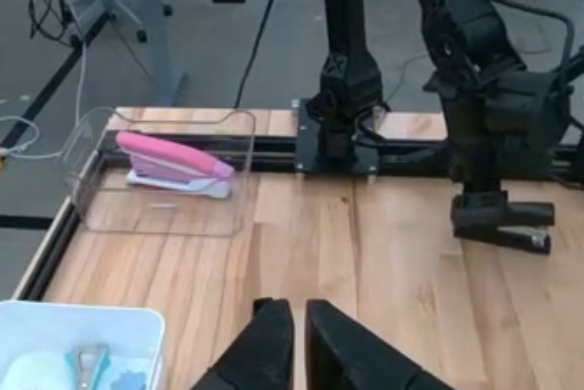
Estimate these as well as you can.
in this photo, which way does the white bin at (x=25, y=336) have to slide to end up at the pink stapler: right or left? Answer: right
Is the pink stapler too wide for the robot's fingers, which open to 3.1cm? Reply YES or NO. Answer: YES
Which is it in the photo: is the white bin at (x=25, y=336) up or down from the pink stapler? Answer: down
